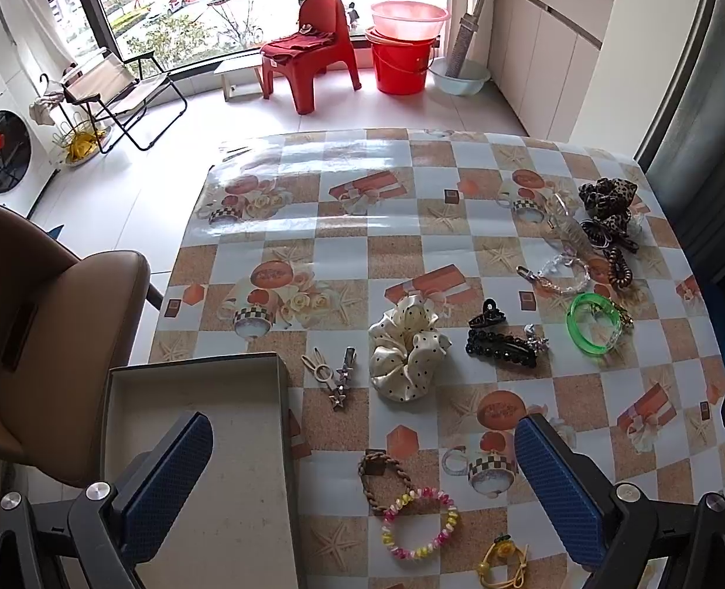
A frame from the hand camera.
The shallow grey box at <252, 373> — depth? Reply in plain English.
The depth is 1.2 feet.
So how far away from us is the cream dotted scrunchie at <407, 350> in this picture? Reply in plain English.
1.2 feet.
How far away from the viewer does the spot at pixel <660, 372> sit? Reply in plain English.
I'd estimate 1.1 feet.
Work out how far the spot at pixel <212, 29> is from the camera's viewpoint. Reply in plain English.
Its depth is about 5.2 feet.
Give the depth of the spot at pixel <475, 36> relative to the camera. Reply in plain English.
4.8 feet or so.
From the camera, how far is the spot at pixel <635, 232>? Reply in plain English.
I'd say 1.4 feet.
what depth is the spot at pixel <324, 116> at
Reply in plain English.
I'd say 5.2 feet.
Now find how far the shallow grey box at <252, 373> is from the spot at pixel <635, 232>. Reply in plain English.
Somewhere around 1.9 feet.
